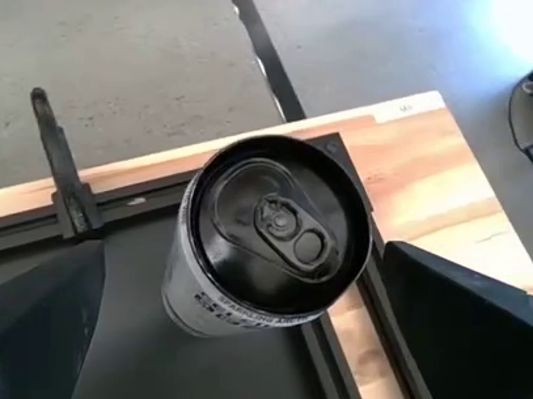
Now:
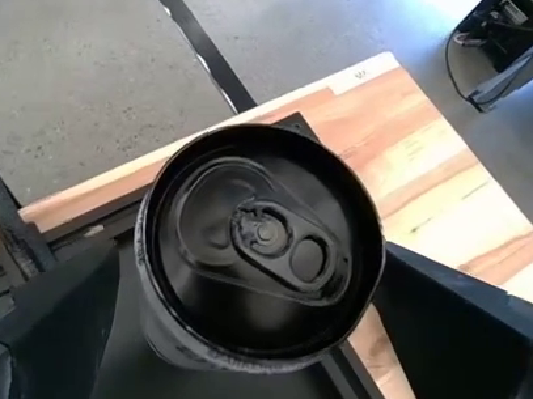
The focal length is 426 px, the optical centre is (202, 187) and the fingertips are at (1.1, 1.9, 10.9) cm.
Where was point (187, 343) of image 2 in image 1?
[206, 288]
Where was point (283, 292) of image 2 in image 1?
[285, 267]
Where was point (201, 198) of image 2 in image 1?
[236, 186]
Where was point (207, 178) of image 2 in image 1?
[244, 172]
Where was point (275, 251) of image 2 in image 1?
[285, 236]
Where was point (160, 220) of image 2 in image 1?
[203, 195]
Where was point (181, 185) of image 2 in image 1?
[223, 173]
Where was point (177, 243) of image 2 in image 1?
[212, 215]
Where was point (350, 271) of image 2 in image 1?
[340, 262]
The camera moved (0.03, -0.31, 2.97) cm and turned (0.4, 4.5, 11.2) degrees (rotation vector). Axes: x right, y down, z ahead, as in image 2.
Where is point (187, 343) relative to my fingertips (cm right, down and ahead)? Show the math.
Same point in image 1: (206, 288)
Lens distortion: small
With the camera's turn undone = (206, 288) rotated by (-0.4, -4.5, -11.2) degrees = (193, 292)
Shift in y = 292 - 343 = -51 px
Pixels from centre = 292 - 187 = 105 px
Depth = (focal length * move down - pixels from centre * move ahead) / shift = (426 * (-0.31) - 105 * 2.97) / (-51) = (-132.06 - 311.85) / (-51) = -443.91 / (-51) = 8.7 cm
Right of the camera = (x - centre x) * depth / focal length = (187 - 202) * 8.7 / 426 = -0.3 cm
Down from the camera = (y - centre y) * depth / focal length = (343 - 187) * 8.7 / 426 = 3.2 cm
From the fingertips = (right, down, depth) - fingertips = (-0.3, 3.2, 8.7) - (1.1, 1.9, 10.9) = (-1.4, 1.3, -2.2) cm
Between the fingers? maybe
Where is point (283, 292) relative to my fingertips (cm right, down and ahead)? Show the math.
Same point in image 1: (285, 267)
Lens distortion: small
With the camera's turn undone = (285, 267) rotated by (-0.4, -4.5, -11.2) degrees = (265, 255)
Shift in y = 255 - 292 = -37 px
Pixels from centre = 255 - 187 = 68 px
Depth = (focal length * move down - pixels from centre * move ahead) / shift = (426 * (-0.31) - 68 * 2.97) / (-37) = (-132.06 - 201.96) / (-37) = -334.02 / (-37) = 9.0 cm
Right of the camera = (x - centre x) * depth / focal length = (283 - 202) * 9.0 / 426 = 1.7 cm
Down from the camera = (y - centre y) * depth / focal length = (292 - 187) * 9.0 / 426 = 2.2 cm
From the fingertips = (right, down, depth) - fingertips = (1.7, 2.2, 9.0) - (1.1, 1.9, 10.9) = (0.6, 0.3, -1.9) cm
Between the fingers? yes
